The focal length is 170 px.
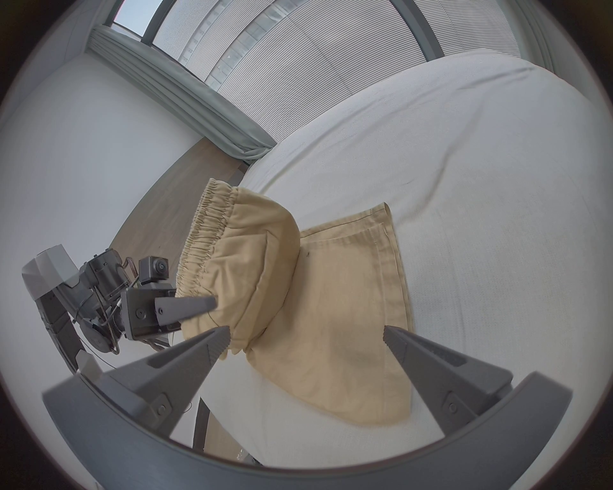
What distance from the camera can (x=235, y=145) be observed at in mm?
1110

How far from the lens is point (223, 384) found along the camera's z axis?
250 mm

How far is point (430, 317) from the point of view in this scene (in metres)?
0.130

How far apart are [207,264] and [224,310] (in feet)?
0.150

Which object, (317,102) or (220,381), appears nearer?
(220,381)

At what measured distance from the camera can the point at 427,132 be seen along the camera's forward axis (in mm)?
240

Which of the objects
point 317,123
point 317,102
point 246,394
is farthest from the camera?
point 317,102

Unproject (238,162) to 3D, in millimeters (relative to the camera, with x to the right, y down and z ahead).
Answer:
(-569, -703, 1255)

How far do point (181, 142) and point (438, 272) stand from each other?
156.4 centimetres

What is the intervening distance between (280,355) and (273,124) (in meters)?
1.438

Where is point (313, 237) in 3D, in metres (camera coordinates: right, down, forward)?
(0.014, -0.015, 0.302)

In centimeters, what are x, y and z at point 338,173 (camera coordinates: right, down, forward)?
(7.8, -17.0, 36.3)

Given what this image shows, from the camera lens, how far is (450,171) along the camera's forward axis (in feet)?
0.588

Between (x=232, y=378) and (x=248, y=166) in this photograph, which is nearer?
(x=232, y=378)

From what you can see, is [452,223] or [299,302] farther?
[299,302]

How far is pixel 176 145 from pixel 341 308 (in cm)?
147.6

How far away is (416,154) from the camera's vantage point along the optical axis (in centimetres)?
23.8

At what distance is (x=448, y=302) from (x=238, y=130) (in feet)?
4.790

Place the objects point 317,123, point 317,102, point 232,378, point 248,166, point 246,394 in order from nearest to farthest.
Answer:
point 246,394, point 232,378, point 317,123, point 317,102, point 248,166

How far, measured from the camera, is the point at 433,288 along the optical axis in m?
0.142

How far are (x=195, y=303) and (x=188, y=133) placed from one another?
152.6cm

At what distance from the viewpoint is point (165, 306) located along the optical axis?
11.9cm

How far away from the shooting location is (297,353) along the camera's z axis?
0.662 ft
